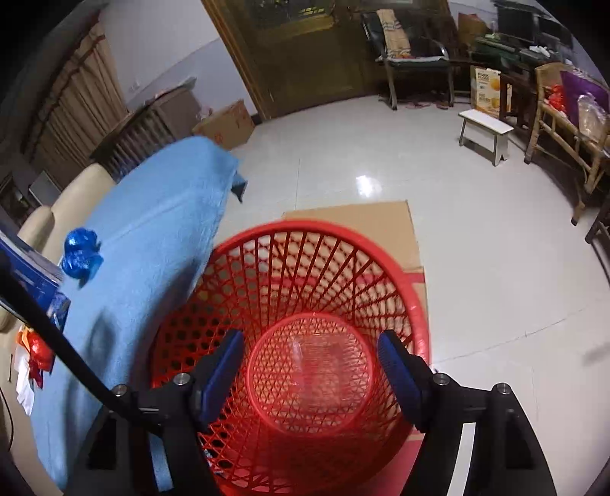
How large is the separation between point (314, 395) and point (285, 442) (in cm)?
6.5

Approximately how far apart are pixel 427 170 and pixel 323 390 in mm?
1158

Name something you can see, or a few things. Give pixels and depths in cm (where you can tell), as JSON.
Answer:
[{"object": "red basket", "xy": [313, 236], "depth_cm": 22.5}, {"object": "clear plastic blister tray", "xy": [324, 363]}, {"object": "blue bag", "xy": [81, 255]}]

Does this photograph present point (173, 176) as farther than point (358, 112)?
No

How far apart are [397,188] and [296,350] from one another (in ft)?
3.177

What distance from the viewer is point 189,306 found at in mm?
219

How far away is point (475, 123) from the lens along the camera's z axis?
2.789 ft

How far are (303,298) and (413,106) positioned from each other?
2.073m

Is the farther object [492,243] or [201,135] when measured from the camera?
[201,135]

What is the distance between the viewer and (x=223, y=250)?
0.227m

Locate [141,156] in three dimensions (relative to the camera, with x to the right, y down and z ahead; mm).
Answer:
(-1599, -1071, 1632)

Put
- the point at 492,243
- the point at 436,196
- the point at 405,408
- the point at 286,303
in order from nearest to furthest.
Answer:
the point at 405,408 → the point at 286,303 → the point at 492,243 → the point at 436,196

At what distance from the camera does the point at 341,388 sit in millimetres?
237

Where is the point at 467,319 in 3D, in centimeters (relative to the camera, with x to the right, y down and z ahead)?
(49.9, 16.0, 60.1)

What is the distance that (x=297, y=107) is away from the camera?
2.018 meters

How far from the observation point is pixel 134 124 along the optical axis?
1331mm

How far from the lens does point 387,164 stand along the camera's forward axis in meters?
1.125

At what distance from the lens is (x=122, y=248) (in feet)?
0.762
